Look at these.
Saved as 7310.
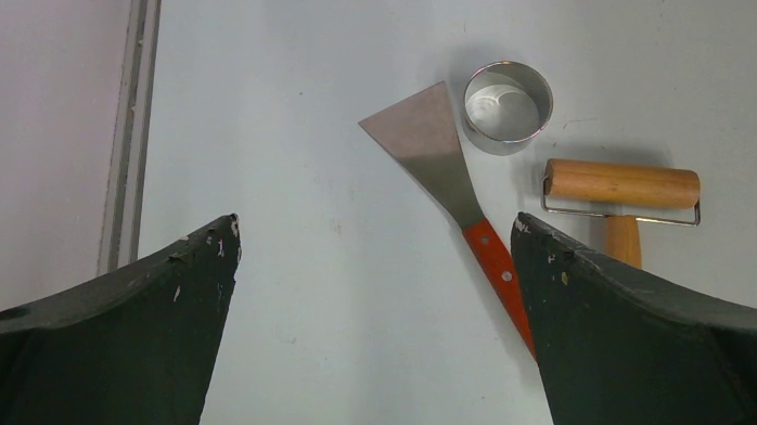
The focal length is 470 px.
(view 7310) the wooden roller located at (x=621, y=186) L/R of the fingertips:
right
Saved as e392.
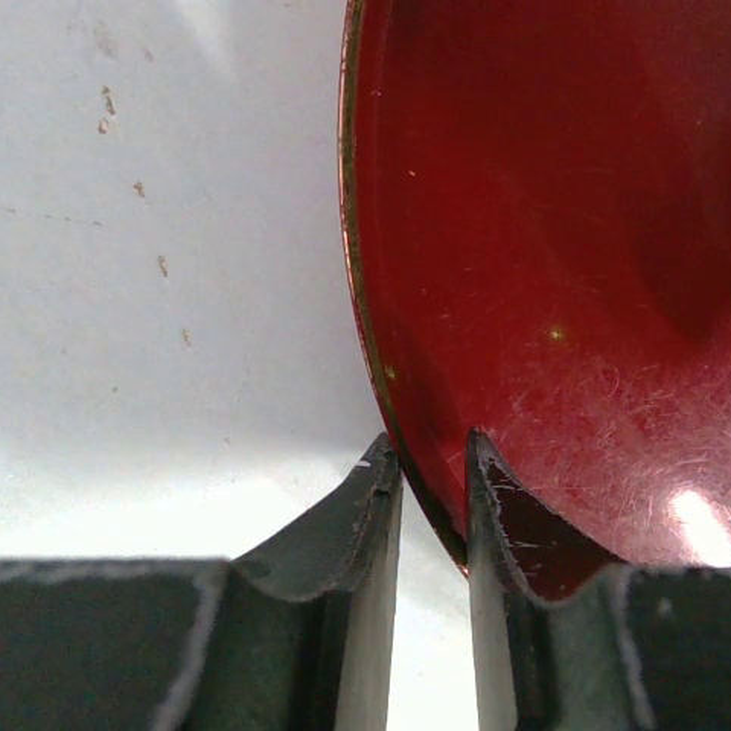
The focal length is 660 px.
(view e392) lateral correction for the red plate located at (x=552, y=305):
right
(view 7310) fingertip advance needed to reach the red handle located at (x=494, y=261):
89 mm
